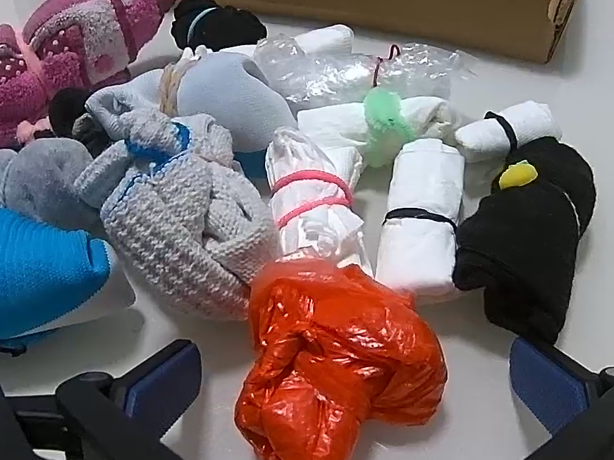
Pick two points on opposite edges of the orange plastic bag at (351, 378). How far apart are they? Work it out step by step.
Actual span ~ 4.7 cm
Edges: (253, 365), (443, 391)
Apparent span = sqrt((443 - 253)**2 + (391 - 365)**2) = 192 px
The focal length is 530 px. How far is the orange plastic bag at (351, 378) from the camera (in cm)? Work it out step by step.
Distance = focal length * actual span / apparent span = 530 * 4.7 / 192 = 13.0 cm
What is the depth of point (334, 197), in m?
0.17
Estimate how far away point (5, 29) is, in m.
0.23
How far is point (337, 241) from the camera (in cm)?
15.2
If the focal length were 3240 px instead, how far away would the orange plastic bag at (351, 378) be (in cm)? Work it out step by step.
Distance = focal length * actual span / apparent span = 3240 * 4.7 / 192 = 79.3 cm
